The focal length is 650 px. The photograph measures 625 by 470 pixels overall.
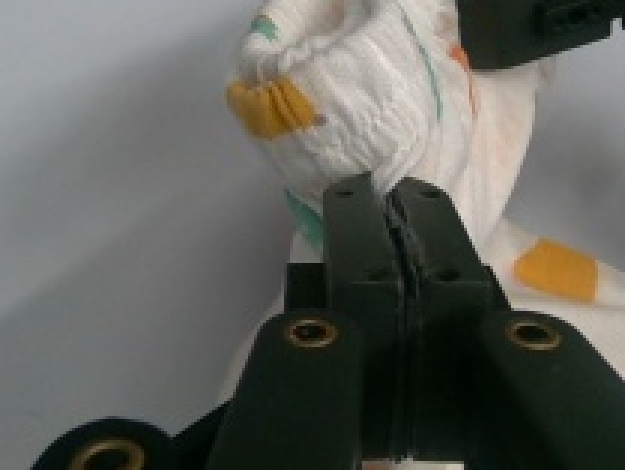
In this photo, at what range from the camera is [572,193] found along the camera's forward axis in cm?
26.8

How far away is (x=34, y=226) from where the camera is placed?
0.169 metres

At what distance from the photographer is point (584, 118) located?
302 millimetres

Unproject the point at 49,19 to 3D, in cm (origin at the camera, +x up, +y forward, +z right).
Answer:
(6.9, 20.5, -8.4)

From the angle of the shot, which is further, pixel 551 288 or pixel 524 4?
pixel 551 288

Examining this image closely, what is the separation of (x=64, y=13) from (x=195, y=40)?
44 mm

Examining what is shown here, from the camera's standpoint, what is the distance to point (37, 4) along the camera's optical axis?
20.6 cm

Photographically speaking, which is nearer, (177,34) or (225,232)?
(225,232)

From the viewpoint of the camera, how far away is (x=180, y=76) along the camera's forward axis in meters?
0.214

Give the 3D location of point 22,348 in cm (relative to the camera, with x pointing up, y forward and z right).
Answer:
(-2.6, 15.4, -6.7)

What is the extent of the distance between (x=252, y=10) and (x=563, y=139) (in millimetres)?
147

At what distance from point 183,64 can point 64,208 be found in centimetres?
7.0

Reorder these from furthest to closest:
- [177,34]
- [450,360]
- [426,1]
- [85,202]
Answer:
[177,34], [85,202], [426,1], [450,360]

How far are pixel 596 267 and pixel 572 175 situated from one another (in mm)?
54

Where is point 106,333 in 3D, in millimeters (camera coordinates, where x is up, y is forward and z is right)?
(-24, 163, -51)

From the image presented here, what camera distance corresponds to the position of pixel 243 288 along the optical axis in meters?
0.184

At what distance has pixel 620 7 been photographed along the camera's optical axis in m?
0.161

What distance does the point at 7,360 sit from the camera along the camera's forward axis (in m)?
0.151

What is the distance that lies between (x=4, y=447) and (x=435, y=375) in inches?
4.33

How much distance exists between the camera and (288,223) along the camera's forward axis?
0.202 meters

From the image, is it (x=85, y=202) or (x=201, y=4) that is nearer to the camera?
(x=85, y=202)

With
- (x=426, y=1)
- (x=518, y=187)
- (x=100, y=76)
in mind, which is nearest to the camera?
(x=426, y=1)

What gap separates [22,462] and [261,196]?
0.316 feet
